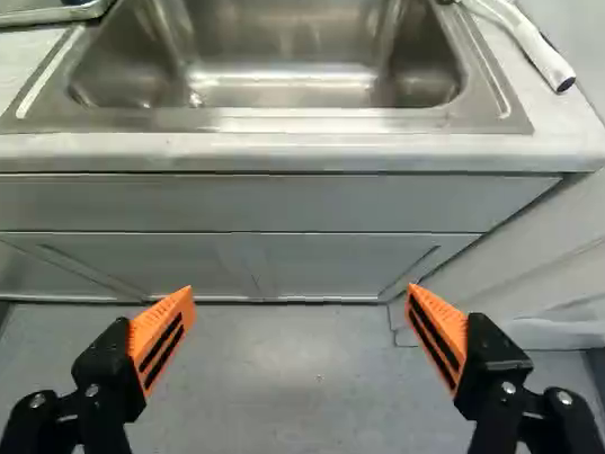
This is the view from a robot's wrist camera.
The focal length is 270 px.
1. Who's farther from the camera here, pixel (x=213, y=346) or the tray at (x=24, y=1)?
pixel (x=213, y=346)
2. More than 40 centimeters between the camera and pixel (x=268, y=140)? True or false?
false
3. i need the depth for pixel (x=46, y=418)
~9.1 centimeters
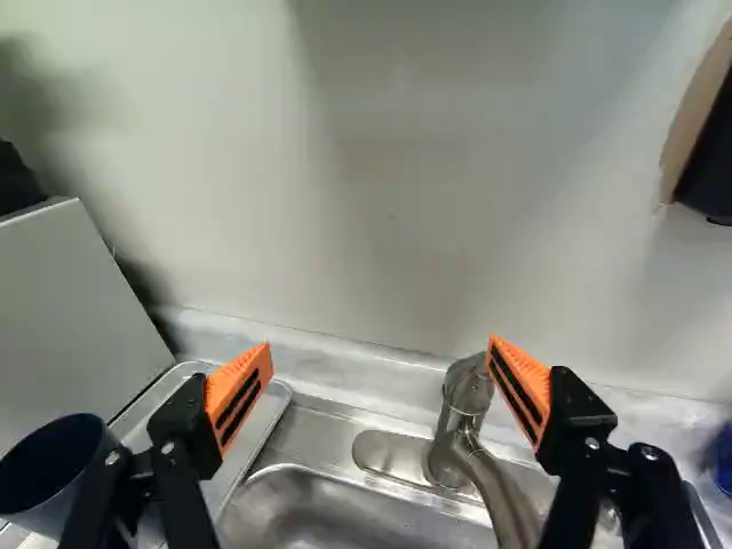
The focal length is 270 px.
4. More than 20 centimeters between the camera and the wall at (x=389, y=170)? True or false?
true
5. i need the depth for the tray at (x=246, y=458)
~36.8 centimeters
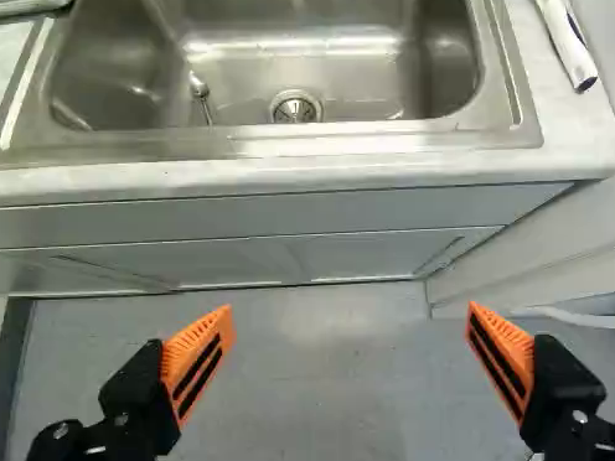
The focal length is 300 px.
6. More than 20 centimeters between the camera and the white-handled brush at (x=549, y=11)? True or false?
true
7. i need the depth for the sink basin at (x=310, y=51)
~65.4 centimeters
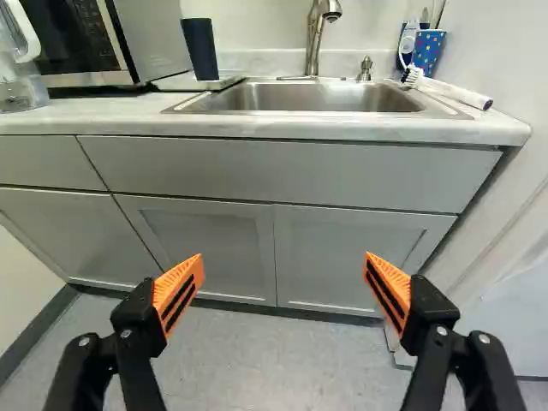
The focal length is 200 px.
8. More than 100 centimeters between the camera and the tap at (x=315, y=43)? True or false?
false
9. i need the depth for the flat white tray at (x=223, y=83)
~62.0 centimeters
